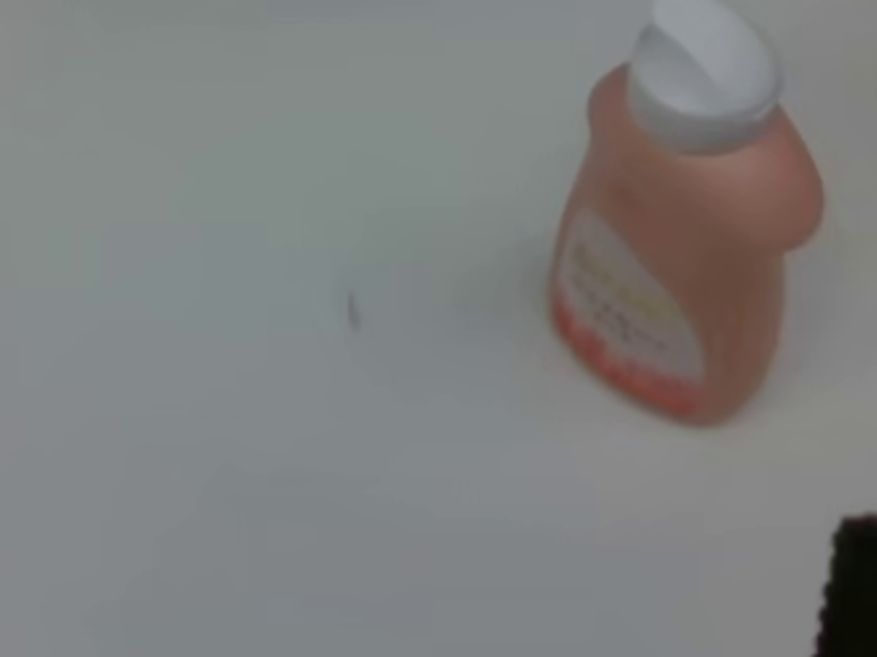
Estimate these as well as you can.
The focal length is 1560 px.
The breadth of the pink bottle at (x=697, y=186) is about 48 mm.
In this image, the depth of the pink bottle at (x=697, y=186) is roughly 303 mm.
